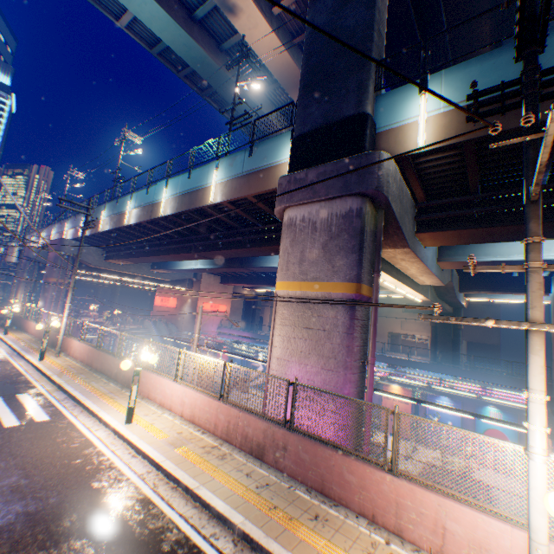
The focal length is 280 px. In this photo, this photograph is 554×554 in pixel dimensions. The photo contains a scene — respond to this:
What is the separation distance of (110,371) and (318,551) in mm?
12361

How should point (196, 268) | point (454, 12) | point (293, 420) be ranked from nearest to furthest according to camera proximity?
point (293, 420), point (454, 12), point (196, 268)

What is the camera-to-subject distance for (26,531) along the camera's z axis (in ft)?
15.4

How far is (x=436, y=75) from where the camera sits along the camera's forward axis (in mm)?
8602

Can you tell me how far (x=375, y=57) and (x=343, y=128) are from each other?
9.72 ft

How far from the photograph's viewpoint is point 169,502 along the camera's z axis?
5.76 metres

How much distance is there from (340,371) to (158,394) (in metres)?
7.10

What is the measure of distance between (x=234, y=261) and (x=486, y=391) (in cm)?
2338

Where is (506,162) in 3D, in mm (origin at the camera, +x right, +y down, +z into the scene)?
(7292, -3639, 8789)

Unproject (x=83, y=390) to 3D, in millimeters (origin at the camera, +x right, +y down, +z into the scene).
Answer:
(-7830, 4607, 11211)

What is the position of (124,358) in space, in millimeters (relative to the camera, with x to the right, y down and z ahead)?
(-7045, 3772, 12773)

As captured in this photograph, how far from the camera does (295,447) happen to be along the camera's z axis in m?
6.79

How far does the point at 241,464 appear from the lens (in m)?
7.12

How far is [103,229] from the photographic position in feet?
78.0

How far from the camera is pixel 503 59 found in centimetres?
757

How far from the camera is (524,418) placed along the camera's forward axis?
20.9 m

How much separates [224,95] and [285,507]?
29.3 meters

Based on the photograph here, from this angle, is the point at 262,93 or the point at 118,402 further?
the point at 262,93

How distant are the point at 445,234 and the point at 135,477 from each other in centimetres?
1280

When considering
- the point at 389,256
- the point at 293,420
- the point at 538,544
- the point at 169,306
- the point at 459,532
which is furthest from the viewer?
the point at 169,306

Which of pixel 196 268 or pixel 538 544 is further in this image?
pixel 196 268

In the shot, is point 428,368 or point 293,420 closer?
point 293,420

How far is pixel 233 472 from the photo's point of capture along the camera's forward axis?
22.1 ft
